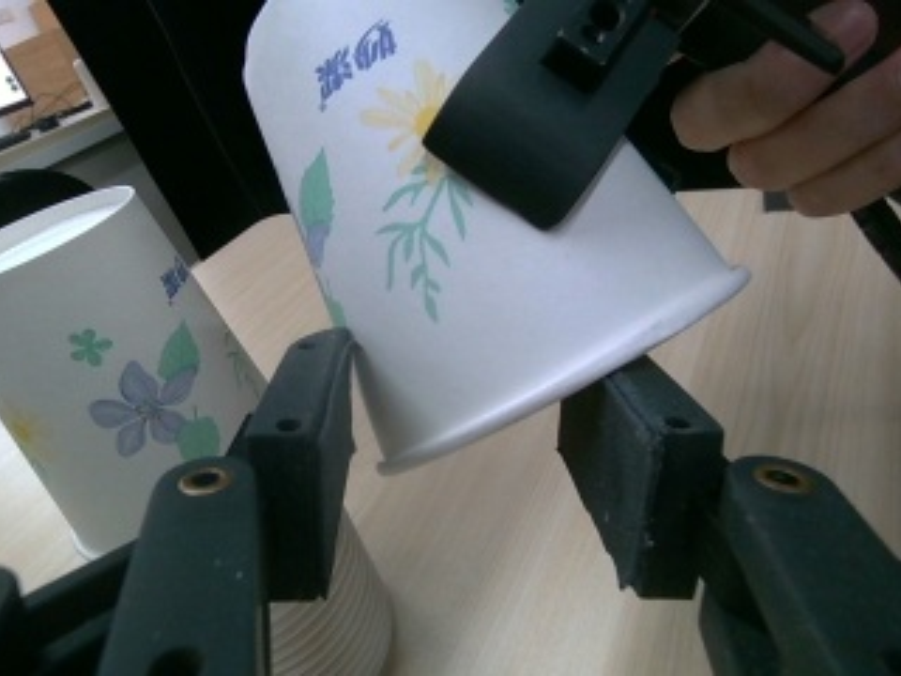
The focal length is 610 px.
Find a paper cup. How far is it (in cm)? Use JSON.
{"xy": [116, 373], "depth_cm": 14.0}
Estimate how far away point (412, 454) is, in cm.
9.4
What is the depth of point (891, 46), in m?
0.137
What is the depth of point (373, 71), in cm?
9.4
